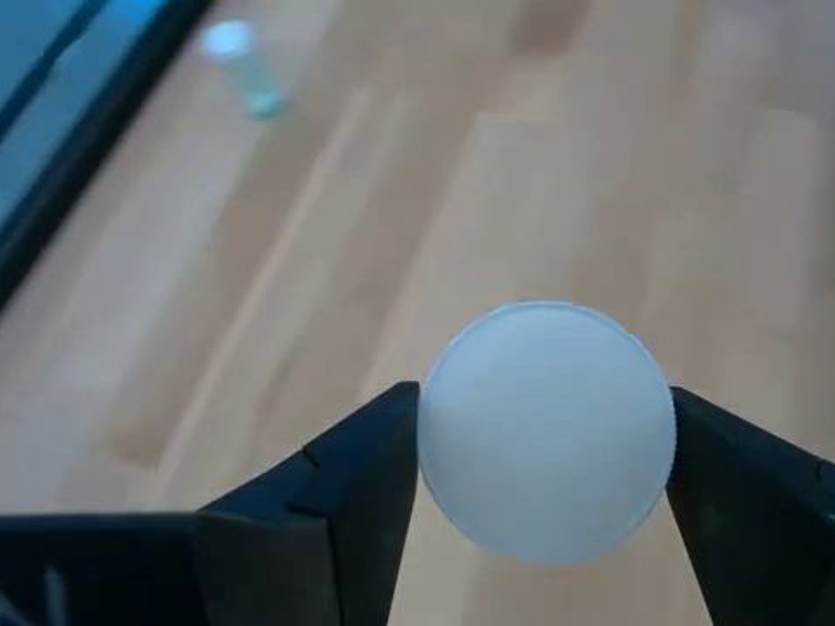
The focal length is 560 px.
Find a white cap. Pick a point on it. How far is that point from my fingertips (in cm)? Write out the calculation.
Where the fingertips would meet: at (546, 417), depth ≈ 11.0 cm
White cap: at (545, 402), depth ≈ 9.7 cm
Forward = object depth − fingertip depth = 9.7 − 11.0 = -1.3 cm
Right of the fingertips ≈ -0.1 cm
Down from the fingertips ≈ -0.5 cm
Straight-line distance = √(forward² + right² + down²) = √((-1.3)² + (-0.1)² + (-0.5)²) = 1.4 cm
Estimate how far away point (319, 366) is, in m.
0.34
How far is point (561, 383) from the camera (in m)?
0.10
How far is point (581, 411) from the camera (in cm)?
9.6
